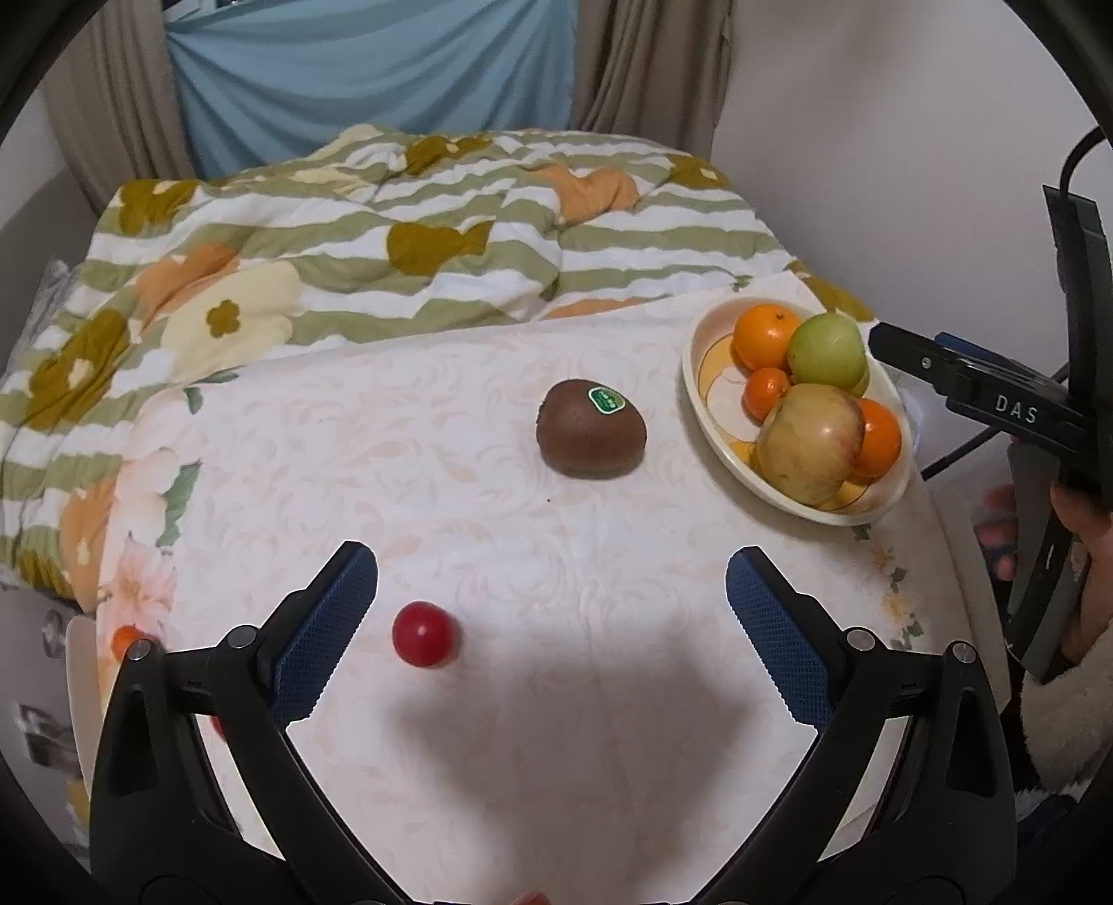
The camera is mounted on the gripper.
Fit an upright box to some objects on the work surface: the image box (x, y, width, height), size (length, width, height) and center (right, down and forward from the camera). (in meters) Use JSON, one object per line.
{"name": "red cherry tomato", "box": [392, 601, 66, 67], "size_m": [0.030, 0.030, 0.024], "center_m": [-0.063, 0.090, 0.190]}
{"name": "brown kiwi fruit", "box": [536, 379, 111, 98], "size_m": [0.060, 0.042, 0.041], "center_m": [0.019, -0.007, 0.242]}

